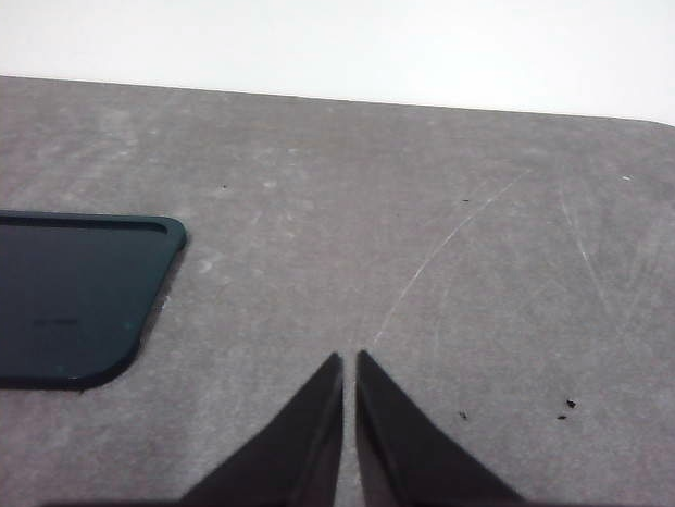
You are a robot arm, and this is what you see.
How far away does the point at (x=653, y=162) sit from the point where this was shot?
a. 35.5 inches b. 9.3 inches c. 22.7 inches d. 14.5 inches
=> c
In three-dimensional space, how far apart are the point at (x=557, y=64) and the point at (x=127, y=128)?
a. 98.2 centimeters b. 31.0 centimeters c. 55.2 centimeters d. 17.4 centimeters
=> c
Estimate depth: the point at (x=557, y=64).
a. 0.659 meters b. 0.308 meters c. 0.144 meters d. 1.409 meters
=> a
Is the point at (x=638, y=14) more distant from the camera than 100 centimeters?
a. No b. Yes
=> a
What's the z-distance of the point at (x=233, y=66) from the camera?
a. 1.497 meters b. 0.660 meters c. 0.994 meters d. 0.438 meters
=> b
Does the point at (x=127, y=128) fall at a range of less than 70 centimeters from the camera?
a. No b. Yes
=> b
